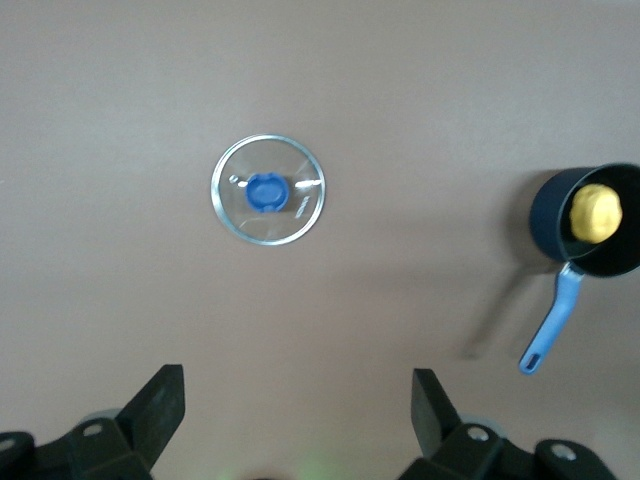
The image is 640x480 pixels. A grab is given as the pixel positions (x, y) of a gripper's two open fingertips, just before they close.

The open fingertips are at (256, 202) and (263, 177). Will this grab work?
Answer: No

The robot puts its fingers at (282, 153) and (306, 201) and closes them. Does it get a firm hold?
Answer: No

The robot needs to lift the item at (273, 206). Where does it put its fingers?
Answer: [[254, 168], [280, 215]]

